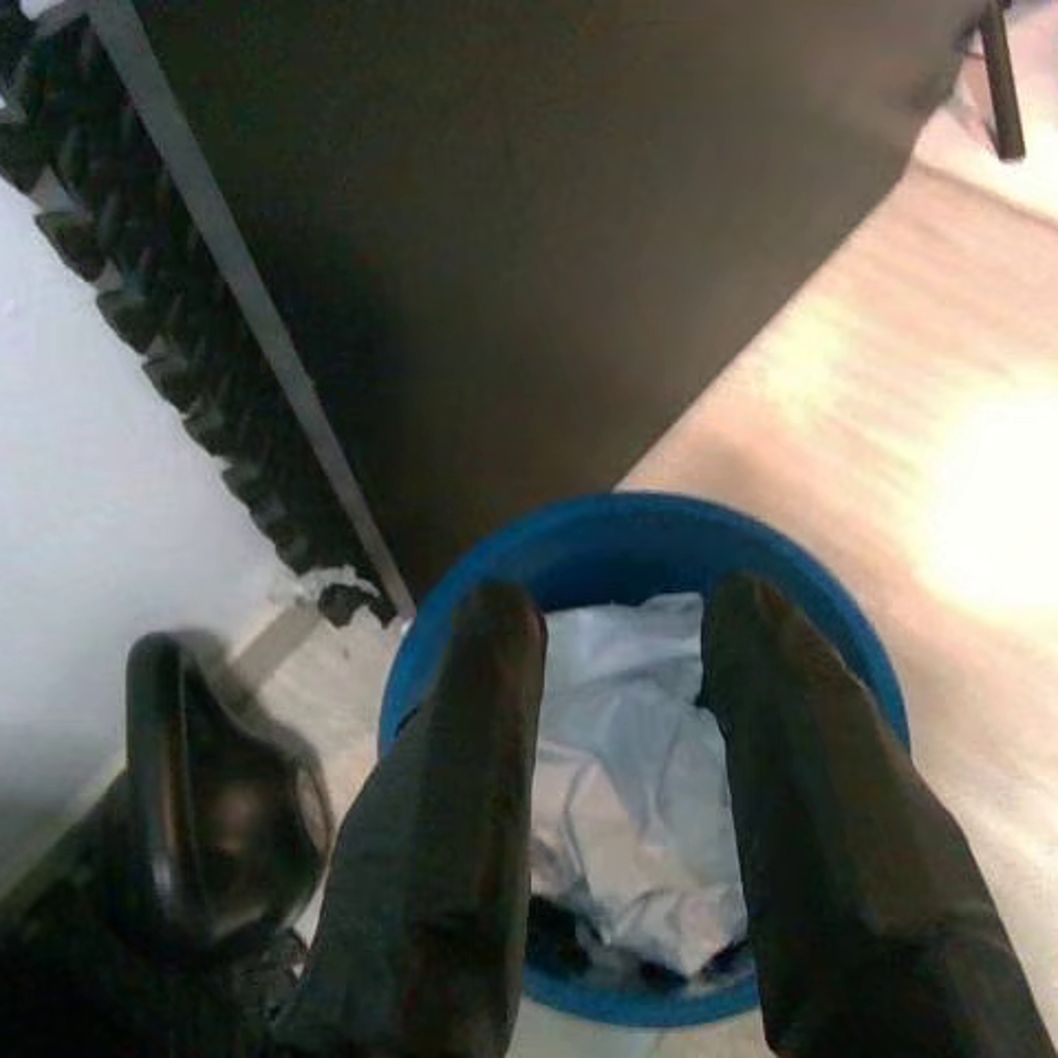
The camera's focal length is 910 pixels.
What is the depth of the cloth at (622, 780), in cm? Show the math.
Real size ~ 22.8 cm
Opposite edges: (600, 606), (646, 958)
Size in the image = sqrt((646 - 600)**2 + (958 - 606)**2) = 355 px
Depth = focal length * real size / size in the image = 910 * 22.8 / 355 = 58.4 cm
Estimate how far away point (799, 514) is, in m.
0.86
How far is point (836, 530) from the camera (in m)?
0.85
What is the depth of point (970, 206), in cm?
103.4
